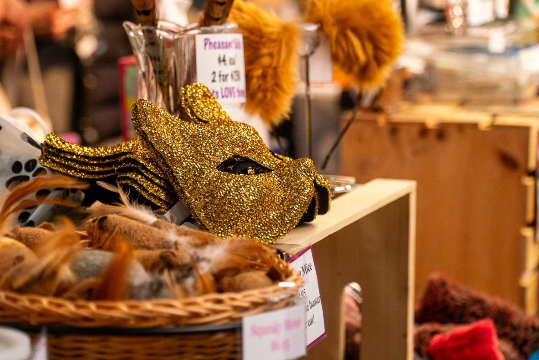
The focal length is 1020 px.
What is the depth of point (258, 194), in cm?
75.8
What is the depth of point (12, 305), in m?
0.60
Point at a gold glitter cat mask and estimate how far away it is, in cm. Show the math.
Position in the image: (208, 168)
Endpoints: (50, 138), (329, 202)
Apparent size = √((329 − 50)² + (202 − 138)²) = 286 px
Physical size ≈ 21.6 cm
Depth = focal length × physical size / apparent size = 1020 × 21.6 / 286 = 77.0 cm
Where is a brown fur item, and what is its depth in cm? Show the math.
Position in the image: (126, 232)
Endpoints: (86, 228), (173, 243)
Apparent size = √((173 − 86)² + (243 − 228)²) = 88 px
Physical size ≈ 5.8 cm
Depth = focal length × physical size / apparent size = 1020 × 5.8 / 88 = 67.2 cm
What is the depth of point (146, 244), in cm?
66.0
